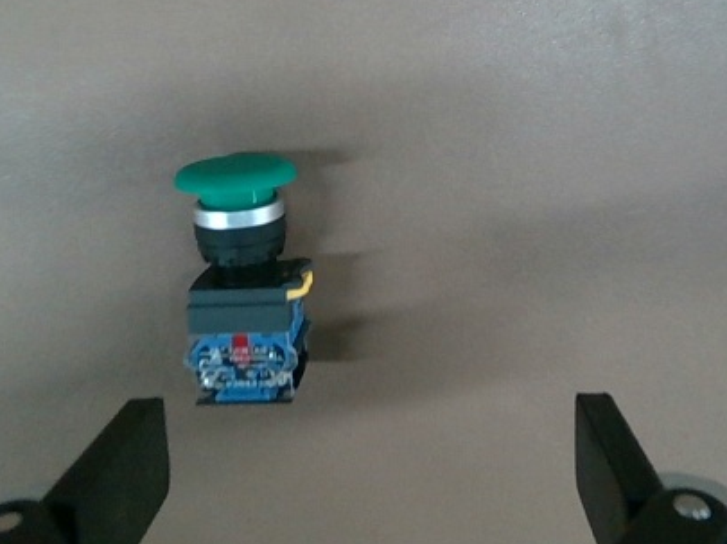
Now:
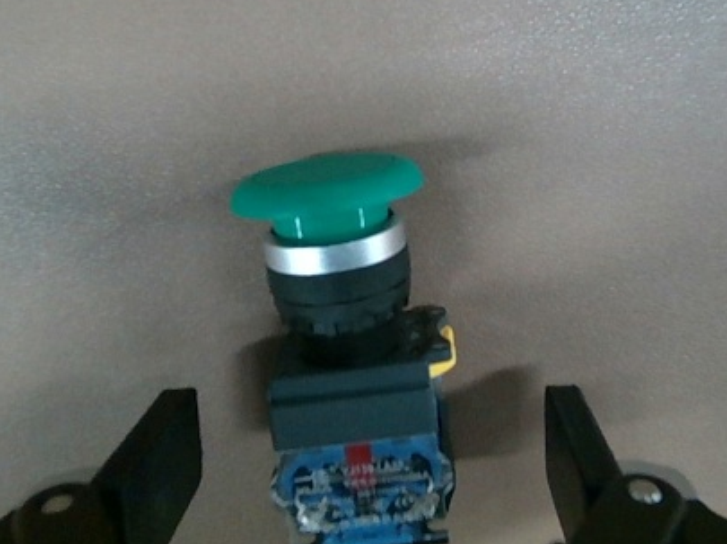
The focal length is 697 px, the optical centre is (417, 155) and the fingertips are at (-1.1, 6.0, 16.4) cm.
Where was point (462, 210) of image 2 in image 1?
[329, 197]
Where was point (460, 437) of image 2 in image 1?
[319, 345]
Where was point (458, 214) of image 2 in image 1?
[327, 199]
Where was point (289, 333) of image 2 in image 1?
[204, 263]
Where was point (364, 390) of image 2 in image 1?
[247, 302]
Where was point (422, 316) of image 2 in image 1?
[295, 263]
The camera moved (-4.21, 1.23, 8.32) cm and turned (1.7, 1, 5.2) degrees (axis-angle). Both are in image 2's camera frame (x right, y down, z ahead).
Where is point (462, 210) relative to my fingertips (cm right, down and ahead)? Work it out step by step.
In image 1: (329, 197)
Lens distortion: small
Without the rotation = (329, 197) rotated by (-1.7, -1, -5.2) degrees = (322, 226)
Shift in x = 322 - 462 = -140 px
Pixels from centre = 322 - 417 = -95 px
Depth = (focal length × move right - pixels from centre × move ahead) / shift = (697 × (-4.21) - (-95) × 8.32) / (-140) = (-2934.37 - (-790.4)) / (-140) = -2143.97 / (-140) = 15.3 cm
Right of the camera = (x - centre x) × depth / focal length = (462 - 417) × 15.3 / 697 = 1.0 cm
Down from the camera = (y - centre y) × depth / focal length = (210 - 155) × 15.3 / 697 = 1.2 cm
Offset = (right, down, depth) - fingertips = (1.0, 1.2, 15.3) - (-1.1, 6.0, 16.4) = (2.1, -4.8, -1.1) cm
If I closed now, would that point be between the fingertips? no
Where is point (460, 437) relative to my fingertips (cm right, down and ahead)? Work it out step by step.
In image 1: (319, 345)
Lens distortion: small
Without the rotation = (319, 345) rotated by (-1.7, -1, -5.2) degrees = (324, 377)
Shift in x = 324 - 460 = -136 px
Pixels from centre = 324 - 417 = -93 px
Depth = (focal length × move right - pixels from centre × move ahead) / shift = (697 × (-4.21) - (-93) × 8.32) / (-136) = (-2934.37 - (-773.76)) / (-136) = -2160.61 / (-136) = 15.9 cm
Right of the camera = (x - centre x) × depth / focal length = (460 - 417) × 15.9 / 697 = 1.0 cm
Down from the camera = (y - centre y) × depth / focal length = (437 - 155) × 15.9 / 697 = 6.4 cm
Offset = (right, down, depth) - fingertips = (1.0, 6.4, 15.9) - (-1.1, 6.0, 16.4) = (2.1, 0.4, -0.5) cm
If I closed now, would that point be between the fingertips? maybe
